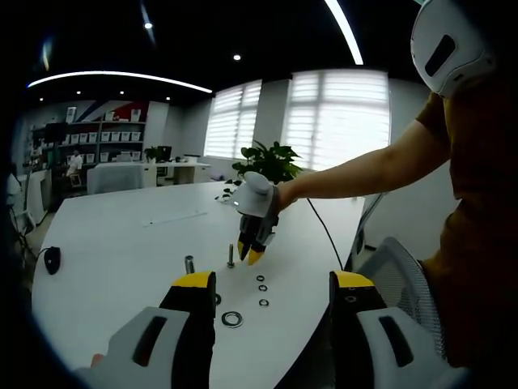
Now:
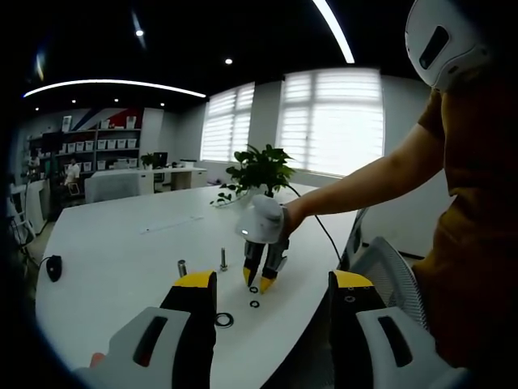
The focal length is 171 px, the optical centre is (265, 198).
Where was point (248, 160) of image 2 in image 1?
[254, 157]
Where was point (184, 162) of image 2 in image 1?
[187, 157]
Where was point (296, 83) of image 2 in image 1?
[304, 83]
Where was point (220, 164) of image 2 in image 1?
[224, 160]
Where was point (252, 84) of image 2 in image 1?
[259, 82]
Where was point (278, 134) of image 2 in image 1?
[284, 132]
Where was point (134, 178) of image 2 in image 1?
[137, 171]
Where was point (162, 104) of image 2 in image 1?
[167, 99]
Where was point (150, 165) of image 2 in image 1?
[153, 159]
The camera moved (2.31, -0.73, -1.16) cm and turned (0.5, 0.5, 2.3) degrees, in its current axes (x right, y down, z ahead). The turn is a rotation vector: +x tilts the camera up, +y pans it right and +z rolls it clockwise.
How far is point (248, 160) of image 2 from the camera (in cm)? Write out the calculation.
Same point in image 1: (254, 157)
Lens distortion: small
Without the rotation = (254, 157) rotated by (-0.5, -0.5, -2.3) degrees = (251, 159)
Parallax in x = 251 - 248 = 3 px, too small to triangulate
Depth by eye ≈ 101.8 cm
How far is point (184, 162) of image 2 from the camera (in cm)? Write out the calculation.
Same point in image 1: (187, 157)
Lens distortion: too large to triangulate
Depth by eye ≈ 278.6 cm
